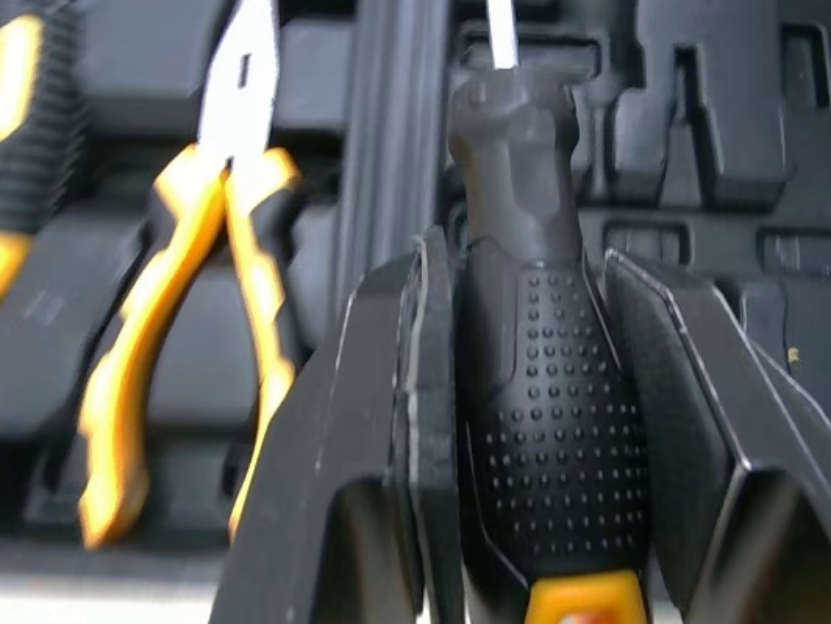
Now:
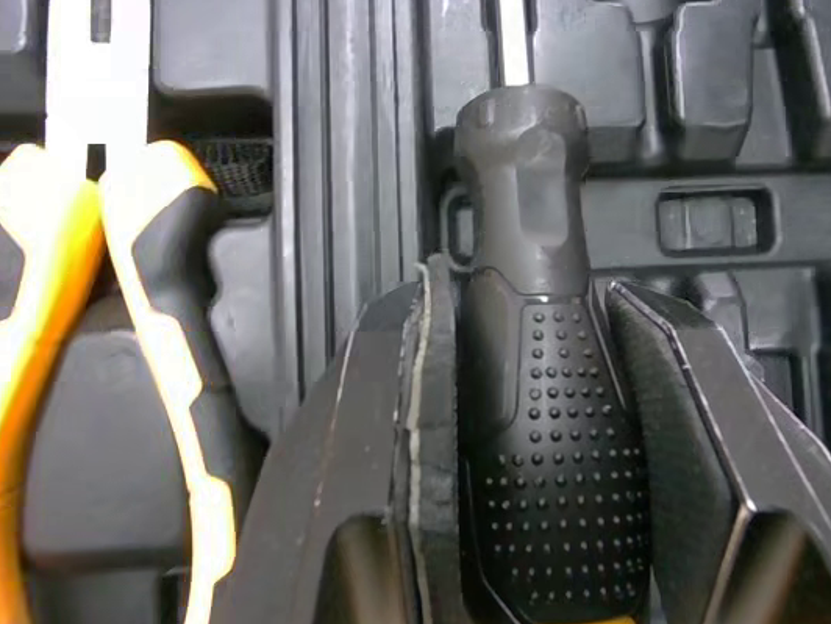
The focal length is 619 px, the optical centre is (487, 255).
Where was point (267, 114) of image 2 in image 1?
[338, 145]
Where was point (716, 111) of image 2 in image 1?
[641, 163]
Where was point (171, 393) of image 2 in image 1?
[258, 313]
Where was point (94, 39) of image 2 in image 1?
[240, 86]
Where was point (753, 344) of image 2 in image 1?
hidden
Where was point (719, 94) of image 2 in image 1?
[644, 152]
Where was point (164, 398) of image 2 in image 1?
[253, 317]
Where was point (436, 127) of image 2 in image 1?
[448, 162]
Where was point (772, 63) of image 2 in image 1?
[686, 135]
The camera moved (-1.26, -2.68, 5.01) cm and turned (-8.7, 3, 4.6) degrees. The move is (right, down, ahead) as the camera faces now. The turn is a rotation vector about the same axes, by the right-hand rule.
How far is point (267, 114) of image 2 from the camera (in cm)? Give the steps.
Match in image 1: (338, 145)
Lens distortion: small
Corrected for the turn = (338, 145) rotated by (8.7, -3, -4.6) degrees = (284, 57)
Shift in y = 57 − 114 = -57 px
Pixels from centre = 57 − 255 = -198 px
Depth = (focal length × move down − pixels from centre × move ahead) ÷ shift = (619 × (-2.68) − (-198) × 5.01) ÷ (-57) = (-1658.92 − (-991.98)) ÷ (-57) = -666.94 ÷ (-57) = 11.7 cm
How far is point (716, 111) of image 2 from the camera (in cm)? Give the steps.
Match in image 1: (641, 163)
Lens distortion: small
Corrected for the turn = (641, 163) rotated by (8.7, -3, -4.6) degrees = (600, 54)
Shift in x = 600 − 716 = -116 px
Pixels from centre = 600 − 487 = 113 px
Depth = (focal length × move right − pixels from centre × move ahead) ÷ shift = (619 × (-1.26) − 113 × 5.01) ÷ (-116) = (-779.94 − 566.13) ÷ (-116) = -1346.07 ÷ (-116) = 11.6 cm
